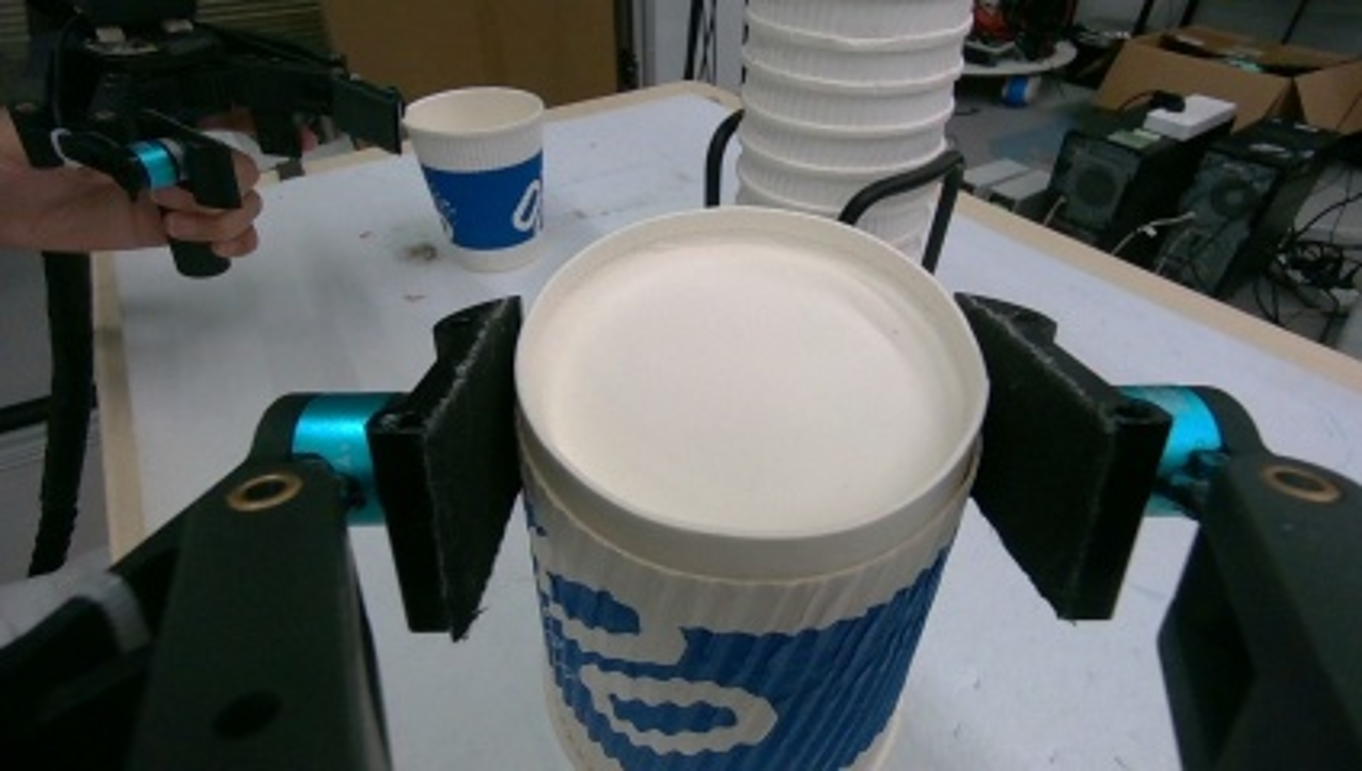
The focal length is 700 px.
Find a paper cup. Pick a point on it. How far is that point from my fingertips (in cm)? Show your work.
Where the fingertips would meet: pixel (736, 425), depth ~ 11.2 cm
Paper cup: pixel (753, 390), depth ~ 8.8 cm
Forward = object depth - fingertip depth = 8.8 - 11.2 = -2.4 cm
Right of the fingertips ~ 0.0 cm
Down from the fingertips ~ -0.6 cm
Distance = sqrt(forward**2 + right**2 + down**2) = sqrt((-2.4)**2 + 0.0**2 + (-0.6)**2) = 2.5 cm
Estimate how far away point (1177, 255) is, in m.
1.474
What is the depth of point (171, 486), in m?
0.300
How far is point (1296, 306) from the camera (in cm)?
153.4
